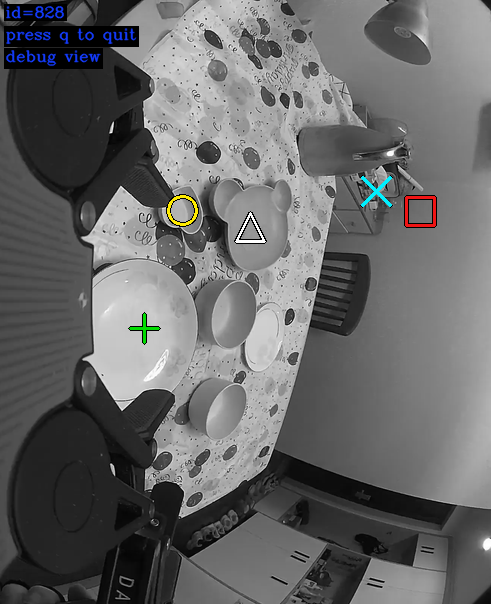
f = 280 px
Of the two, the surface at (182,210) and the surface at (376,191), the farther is the surface at (376,191).
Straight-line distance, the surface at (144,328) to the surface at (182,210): 18 cm.
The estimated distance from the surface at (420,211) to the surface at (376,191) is 45 cm.
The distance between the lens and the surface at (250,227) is 53 cm.
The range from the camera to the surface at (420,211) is 121 cm.
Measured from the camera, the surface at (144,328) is 38 cm away.
